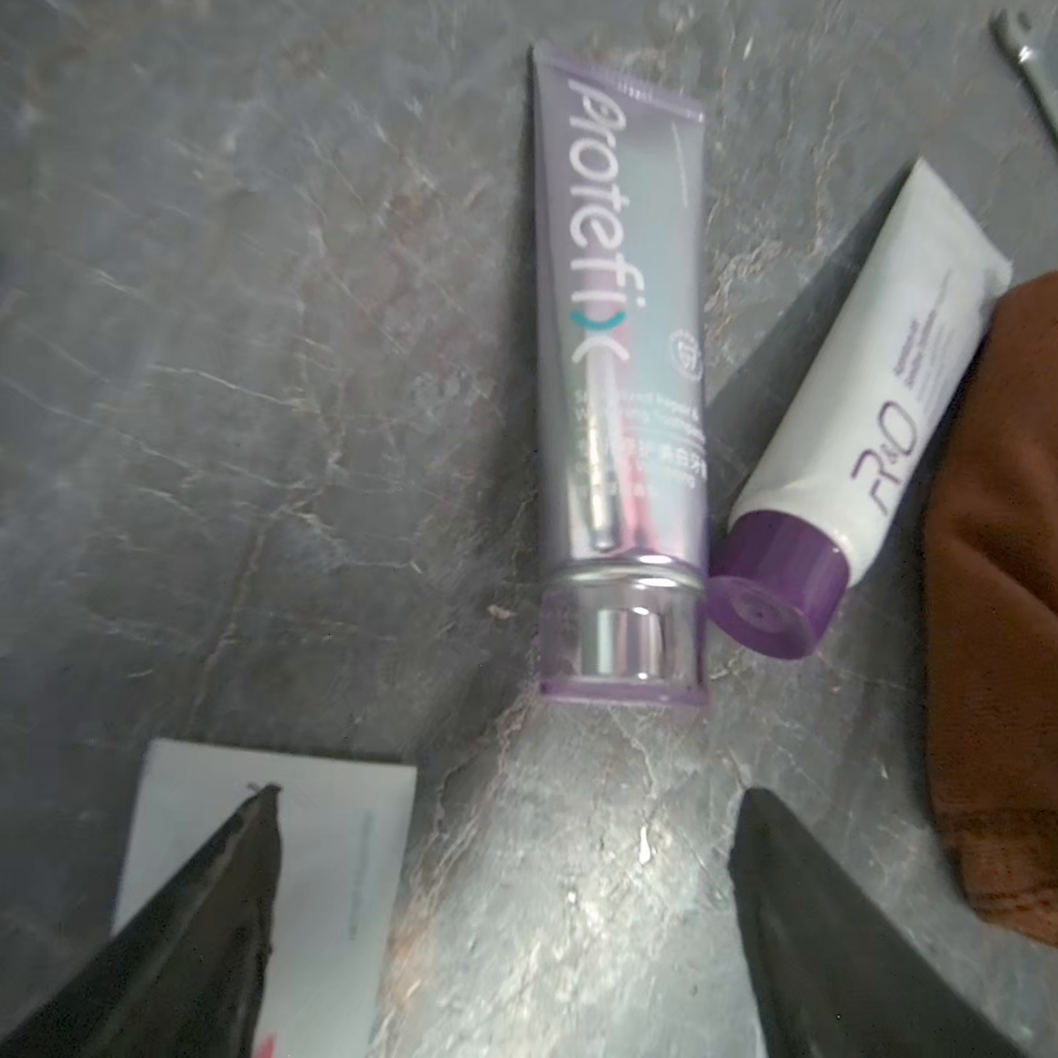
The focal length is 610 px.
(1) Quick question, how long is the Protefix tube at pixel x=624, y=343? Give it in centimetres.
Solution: About 14.9 centimetres
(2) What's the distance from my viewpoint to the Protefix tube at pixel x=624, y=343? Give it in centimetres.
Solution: About 13.0 centimetres
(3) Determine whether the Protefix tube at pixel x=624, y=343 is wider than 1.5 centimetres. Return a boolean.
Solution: True
